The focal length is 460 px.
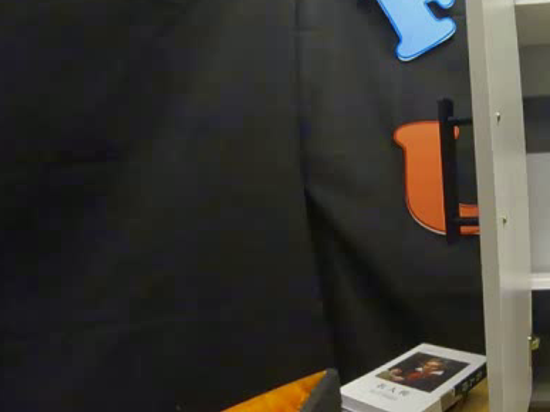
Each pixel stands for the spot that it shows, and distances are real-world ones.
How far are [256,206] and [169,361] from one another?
41.7 cm

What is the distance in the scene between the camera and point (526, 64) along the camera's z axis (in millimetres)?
662

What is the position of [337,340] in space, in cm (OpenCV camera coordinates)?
(14.2, 39.7, 114.5)

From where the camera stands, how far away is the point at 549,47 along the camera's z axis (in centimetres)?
63.7

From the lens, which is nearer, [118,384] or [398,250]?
[118,384]

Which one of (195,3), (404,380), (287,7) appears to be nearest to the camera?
(404,380)

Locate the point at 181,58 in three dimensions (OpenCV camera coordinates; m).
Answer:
(-0.208, -0.314, 0.860)

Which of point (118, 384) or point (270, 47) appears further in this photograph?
point (270, 47)

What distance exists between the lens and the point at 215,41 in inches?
36.78

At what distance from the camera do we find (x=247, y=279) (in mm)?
960

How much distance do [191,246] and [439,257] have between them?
545 mm

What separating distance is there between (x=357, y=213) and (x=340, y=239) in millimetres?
85

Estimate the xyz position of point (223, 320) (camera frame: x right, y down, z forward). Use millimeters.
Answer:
(-116, 254, 894)

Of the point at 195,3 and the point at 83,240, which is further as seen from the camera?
the point at 195,3

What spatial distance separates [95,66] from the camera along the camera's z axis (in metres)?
0.703

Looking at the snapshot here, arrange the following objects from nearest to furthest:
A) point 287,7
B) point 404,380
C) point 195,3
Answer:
point 404,380
point 195,3
point 287,7

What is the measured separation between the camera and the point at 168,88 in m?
0.840

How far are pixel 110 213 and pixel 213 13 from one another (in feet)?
1.723

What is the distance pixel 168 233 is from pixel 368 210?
18.84 inches

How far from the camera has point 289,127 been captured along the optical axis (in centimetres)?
110.9

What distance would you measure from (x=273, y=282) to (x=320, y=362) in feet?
0.931

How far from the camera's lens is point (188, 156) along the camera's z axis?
0.876m

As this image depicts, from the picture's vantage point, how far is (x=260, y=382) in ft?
3.063
